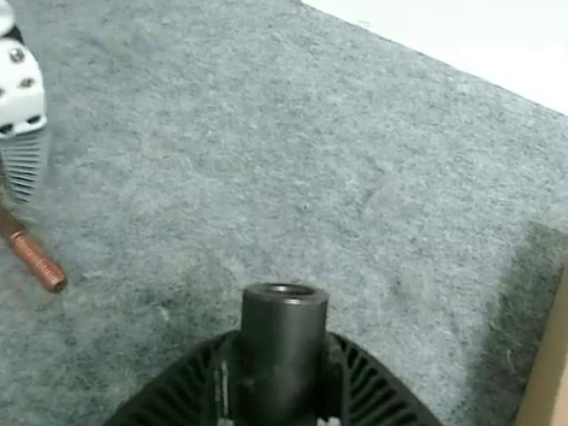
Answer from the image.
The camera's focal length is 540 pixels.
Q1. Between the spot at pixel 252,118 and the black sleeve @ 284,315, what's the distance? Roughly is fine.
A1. 22 cm

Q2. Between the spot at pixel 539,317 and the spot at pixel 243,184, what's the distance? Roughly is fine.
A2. 16 cm

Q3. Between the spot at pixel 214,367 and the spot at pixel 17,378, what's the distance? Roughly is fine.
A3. 11 cm

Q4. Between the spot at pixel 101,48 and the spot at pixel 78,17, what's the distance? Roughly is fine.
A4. 4 cm

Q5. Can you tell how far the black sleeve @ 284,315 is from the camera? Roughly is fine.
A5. 12 cm

